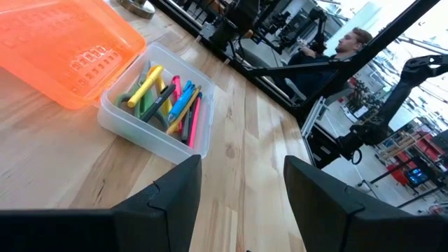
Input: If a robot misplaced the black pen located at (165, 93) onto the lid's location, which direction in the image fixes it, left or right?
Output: Right.
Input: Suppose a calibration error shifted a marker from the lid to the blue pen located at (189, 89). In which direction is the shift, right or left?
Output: Right.
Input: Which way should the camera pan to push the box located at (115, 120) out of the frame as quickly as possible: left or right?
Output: Right.
